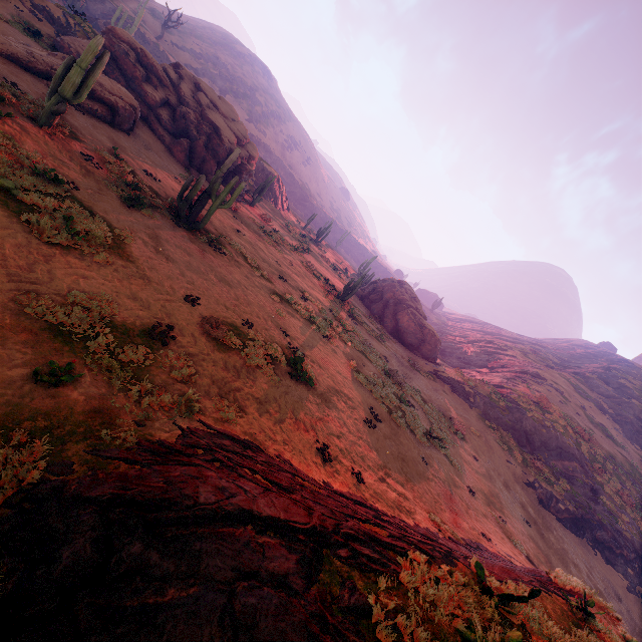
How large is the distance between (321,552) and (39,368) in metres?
4.46

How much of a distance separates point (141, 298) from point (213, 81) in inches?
2896

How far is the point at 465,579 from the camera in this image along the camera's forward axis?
12.5ft

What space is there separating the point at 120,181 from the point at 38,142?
102 inches

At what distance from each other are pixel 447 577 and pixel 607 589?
26.9m

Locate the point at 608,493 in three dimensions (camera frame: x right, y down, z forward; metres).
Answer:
(24.61, 14.73, 27.48)

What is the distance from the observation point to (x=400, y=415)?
15.9 metres

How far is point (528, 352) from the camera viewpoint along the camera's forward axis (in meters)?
59.2

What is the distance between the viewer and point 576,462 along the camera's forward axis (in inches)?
1107

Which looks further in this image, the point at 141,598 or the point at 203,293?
the point at 203,293

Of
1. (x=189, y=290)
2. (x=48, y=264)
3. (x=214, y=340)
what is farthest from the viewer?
(x=189, y=290)

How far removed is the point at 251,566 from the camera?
9.77ft

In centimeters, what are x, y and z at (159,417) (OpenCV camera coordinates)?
(-280, 169, 559)

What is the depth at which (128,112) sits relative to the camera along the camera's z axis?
16844 millimetres

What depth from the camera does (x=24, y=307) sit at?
546cm

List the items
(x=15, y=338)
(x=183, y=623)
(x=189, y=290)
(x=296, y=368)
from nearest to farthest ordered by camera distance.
(x=183, y=623), (x=15, y=338), (x=189, y=290), (x=296, y=368)

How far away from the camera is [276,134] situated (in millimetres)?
71000

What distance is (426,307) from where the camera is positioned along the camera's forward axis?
7412 centimetres

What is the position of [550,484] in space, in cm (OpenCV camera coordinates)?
(1789, 1272, 2505)

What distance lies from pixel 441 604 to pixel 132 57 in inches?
1121

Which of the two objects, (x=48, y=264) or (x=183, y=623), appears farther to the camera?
(x=48, y=264)

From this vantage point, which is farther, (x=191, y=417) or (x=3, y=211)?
(x=3, y=211)

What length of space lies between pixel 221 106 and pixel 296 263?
14076 mm
